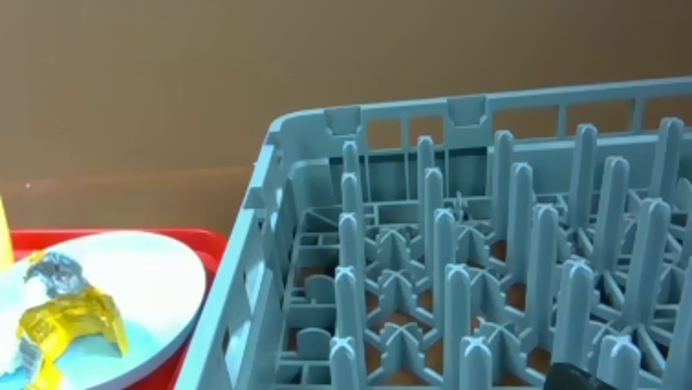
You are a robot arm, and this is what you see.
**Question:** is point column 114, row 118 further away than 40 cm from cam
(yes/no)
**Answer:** Yes

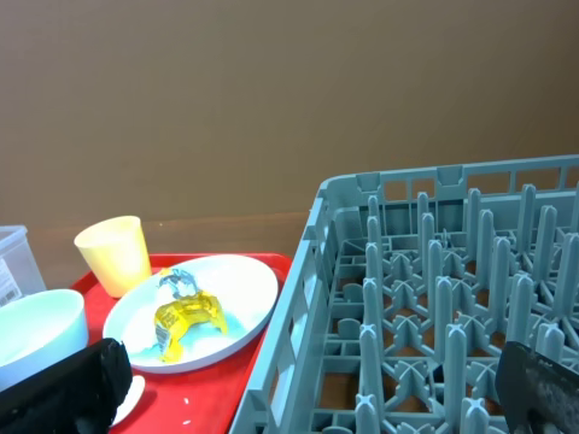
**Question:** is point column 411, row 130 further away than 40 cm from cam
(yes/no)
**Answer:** Yes

